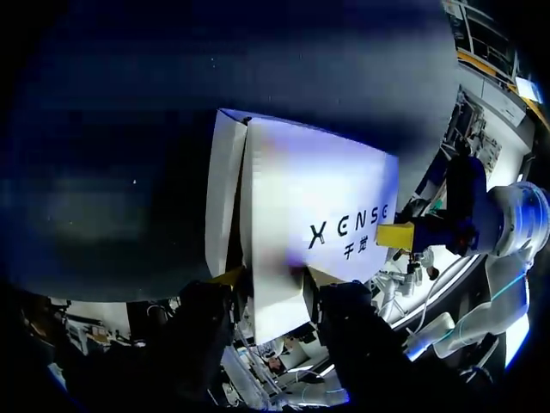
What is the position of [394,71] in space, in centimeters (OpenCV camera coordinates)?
(13.9, -15.4, 13.8)

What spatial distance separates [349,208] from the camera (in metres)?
0.12

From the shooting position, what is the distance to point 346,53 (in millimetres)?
105

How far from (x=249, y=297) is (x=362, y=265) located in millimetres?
121

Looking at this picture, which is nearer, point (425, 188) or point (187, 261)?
point (187, 261)

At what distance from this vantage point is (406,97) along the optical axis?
179 mm

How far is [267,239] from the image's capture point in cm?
9.0

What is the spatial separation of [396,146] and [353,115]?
0.492 feet

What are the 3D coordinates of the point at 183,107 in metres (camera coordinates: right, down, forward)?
(-0.054, -0.055, 0.085)

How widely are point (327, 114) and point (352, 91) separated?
3.7 centimetres

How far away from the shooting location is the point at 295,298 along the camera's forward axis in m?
0.11

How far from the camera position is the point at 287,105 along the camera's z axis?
11.8cm

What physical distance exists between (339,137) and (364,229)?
0.09m

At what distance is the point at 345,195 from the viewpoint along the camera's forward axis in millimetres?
120

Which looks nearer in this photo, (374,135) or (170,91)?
(170,91)

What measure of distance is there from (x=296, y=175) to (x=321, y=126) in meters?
0.08

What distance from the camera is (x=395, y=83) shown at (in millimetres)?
152

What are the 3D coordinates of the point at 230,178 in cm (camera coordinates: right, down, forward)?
(-2.2, -1.1, 8.5)

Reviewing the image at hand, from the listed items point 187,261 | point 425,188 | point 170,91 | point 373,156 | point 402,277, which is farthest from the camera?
point 425,188

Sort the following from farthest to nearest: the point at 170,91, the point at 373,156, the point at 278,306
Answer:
the point at 373,156 → the point at 278,306 → the point at 170,91

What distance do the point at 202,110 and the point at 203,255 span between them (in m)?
0.14

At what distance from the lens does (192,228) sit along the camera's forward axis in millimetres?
145

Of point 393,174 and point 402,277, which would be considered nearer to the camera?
point 393,174
